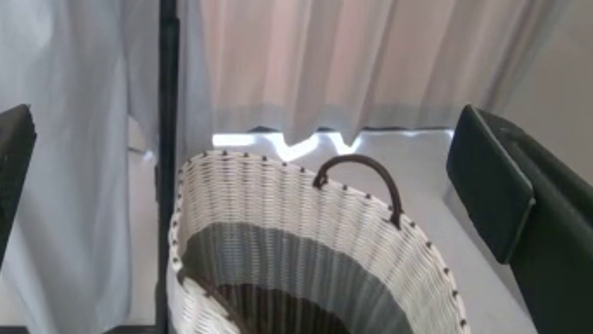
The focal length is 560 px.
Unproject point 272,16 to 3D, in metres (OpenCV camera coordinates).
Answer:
(-0.067, -0.400, 1.496)

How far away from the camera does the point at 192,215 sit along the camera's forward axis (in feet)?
3.093

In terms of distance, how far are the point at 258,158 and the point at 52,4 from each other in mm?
494

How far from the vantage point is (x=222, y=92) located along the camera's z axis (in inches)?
63.16

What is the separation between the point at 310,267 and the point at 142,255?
476mm

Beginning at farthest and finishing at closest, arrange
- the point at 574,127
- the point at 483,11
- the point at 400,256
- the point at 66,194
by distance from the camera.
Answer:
the point at 483,11
the point at 574,127
the point at 400,256
the point at 66,194

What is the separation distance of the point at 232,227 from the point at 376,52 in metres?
0.773

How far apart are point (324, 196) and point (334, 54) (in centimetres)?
79.1

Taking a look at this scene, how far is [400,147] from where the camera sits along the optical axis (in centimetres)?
184.1

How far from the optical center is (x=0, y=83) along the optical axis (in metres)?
0.513

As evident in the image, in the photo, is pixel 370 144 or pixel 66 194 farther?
pixel 370 144

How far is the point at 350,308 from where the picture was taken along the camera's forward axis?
1058mm

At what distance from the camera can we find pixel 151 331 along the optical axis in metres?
1.144

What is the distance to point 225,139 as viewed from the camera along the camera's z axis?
1.717 m

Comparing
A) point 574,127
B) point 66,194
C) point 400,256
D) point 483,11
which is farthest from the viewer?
point 483,11

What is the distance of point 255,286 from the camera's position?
110.2 centimetres

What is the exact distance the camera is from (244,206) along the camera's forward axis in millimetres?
1014

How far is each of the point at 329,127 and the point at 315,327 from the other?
2.719 feet

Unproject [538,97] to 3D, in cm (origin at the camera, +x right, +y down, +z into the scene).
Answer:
(57.4, -17.0, 146.9)

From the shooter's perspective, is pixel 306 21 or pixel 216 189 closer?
pixel 216 189

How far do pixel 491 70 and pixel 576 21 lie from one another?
1.396 feet

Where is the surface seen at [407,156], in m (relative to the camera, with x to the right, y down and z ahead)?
(0.330, -0.034, 1.821)

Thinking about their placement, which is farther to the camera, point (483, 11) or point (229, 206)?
point (483, 11)
